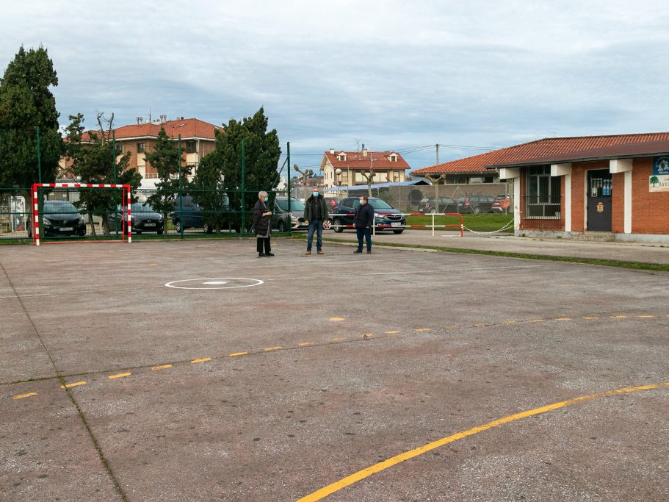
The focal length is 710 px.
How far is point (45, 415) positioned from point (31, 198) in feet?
74.4

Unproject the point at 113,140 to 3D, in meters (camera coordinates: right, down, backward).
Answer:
(-8.72, -4.34, -28.19)

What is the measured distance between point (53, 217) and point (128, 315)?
18.7 meters

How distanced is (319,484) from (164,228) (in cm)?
2580

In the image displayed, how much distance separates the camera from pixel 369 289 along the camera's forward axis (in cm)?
1172

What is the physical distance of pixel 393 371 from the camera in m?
6.12

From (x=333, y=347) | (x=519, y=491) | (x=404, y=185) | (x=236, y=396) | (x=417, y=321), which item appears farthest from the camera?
(x=404, y=185)

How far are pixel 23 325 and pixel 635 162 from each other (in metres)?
21.6

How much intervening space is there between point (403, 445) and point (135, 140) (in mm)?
75085

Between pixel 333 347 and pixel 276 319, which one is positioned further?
pixel 276 319

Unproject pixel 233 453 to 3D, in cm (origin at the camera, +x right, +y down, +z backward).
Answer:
(-60, 120, -423)

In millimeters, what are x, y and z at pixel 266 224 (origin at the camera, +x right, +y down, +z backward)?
(-1810, -709, -19094)

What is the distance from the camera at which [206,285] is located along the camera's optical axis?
12.6 m

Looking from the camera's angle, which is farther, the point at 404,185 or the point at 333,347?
the point at 404,185

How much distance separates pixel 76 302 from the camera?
10.5 meters

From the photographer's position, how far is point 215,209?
28988 mm

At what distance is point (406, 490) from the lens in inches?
145

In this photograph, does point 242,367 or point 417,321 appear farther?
point 417,321

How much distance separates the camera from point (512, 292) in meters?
11.3

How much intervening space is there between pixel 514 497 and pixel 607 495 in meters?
0.47

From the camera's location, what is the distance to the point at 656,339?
24.2 ft

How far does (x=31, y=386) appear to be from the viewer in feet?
18.8

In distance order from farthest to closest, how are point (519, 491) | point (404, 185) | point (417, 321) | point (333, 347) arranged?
point (404, 185) → point (417, 321) → point (333, 347) → point (519, 491)
